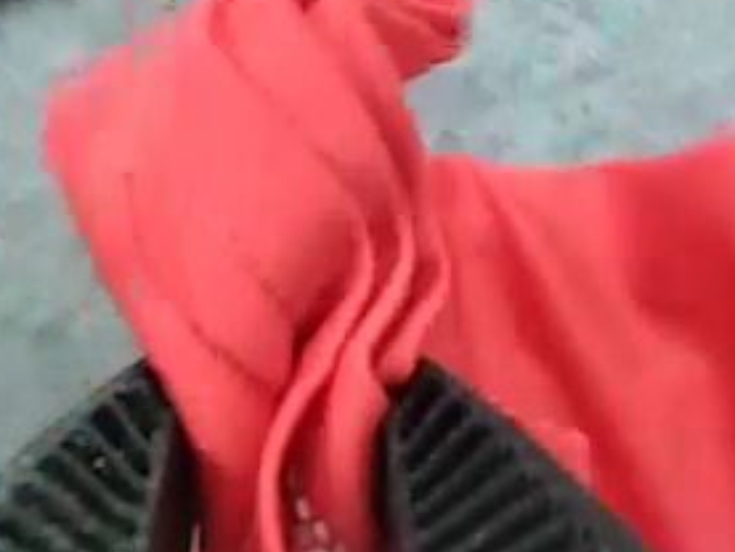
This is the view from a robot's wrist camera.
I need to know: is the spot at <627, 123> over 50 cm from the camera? No.
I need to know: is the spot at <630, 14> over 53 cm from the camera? No.
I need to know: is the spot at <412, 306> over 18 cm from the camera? No.
